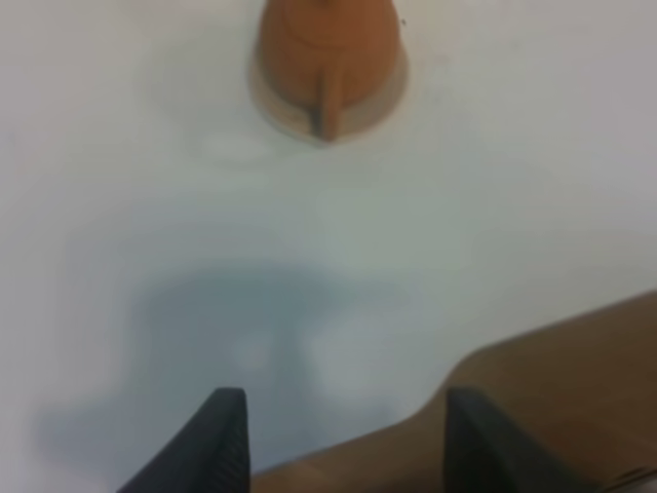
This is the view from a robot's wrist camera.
[INFO] L/R offset from the gripper to the teapot at (326, 46): left 6 millimeters
[INFO] approach-axis distance from fingertips to the teapot at (326, 46): 265 millimeters
